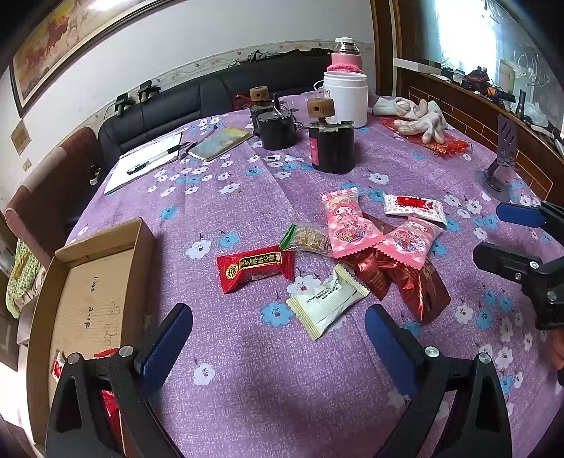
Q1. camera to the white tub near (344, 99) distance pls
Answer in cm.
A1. 30.7 centimeters

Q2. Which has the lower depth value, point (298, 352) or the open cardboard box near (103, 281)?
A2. point (298, 352)

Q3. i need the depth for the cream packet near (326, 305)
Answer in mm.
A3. 145 millimeters

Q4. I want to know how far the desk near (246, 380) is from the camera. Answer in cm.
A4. 13.0 centimeters

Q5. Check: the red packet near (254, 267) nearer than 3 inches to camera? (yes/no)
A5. no

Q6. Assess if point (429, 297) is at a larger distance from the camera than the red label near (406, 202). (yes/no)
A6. no

